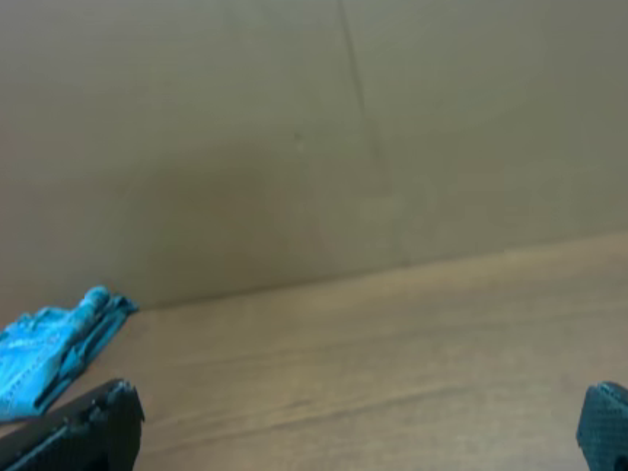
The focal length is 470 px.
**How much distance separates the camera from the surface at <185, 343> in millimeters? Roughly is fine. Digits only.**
706

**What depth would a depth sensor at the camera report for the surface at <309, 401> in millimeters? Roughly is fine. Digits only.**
503

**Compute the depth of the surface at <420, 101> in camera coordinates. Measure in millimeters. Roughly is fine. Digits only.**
583

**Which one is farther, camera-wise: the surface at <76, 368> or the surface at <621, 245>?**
surface at <76, 368>

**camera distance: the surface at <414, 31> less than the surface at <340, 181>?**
Yes

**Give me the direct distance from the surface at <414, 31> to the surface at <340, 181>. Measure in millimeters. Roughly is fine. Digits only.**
216

